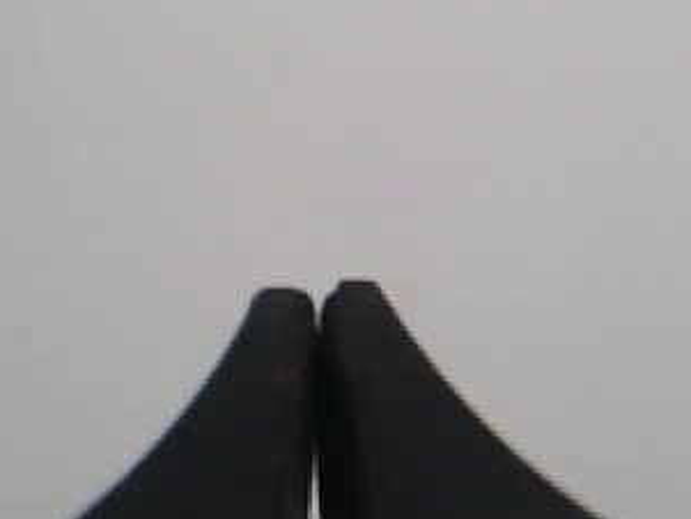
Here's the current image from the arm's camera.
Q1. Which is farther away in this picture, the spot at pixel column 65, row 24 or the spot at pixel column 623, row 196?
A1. For the spot at pixel column 65, row 24 versus the spot at pixel column 623, row 196, the deeper object is the spot at pixel column 65, row 24.

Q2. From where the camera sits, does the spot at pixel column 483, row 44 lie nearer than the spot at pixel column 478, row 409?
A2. no

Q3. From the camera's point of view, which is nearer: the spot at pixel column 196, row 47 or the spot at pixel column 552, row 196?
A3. In the depth comparison of the spot at pixel column 196, row 47 and the spot at pixel column 552, row 196, the closer one is the spot at pixel column 552, row 196.

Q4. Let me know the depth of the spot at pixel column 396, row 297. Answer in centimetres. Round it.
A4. The spot at pixel column 396, row 297 lies at roughly 41 centimetres from the camera.

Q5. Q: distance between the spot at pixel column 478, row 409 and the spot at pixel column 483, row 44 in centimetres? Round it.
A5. The distance of the spot at pixel column 478, row 409 from the spot at pixel column 483, row 44 is about 23 centimetres.

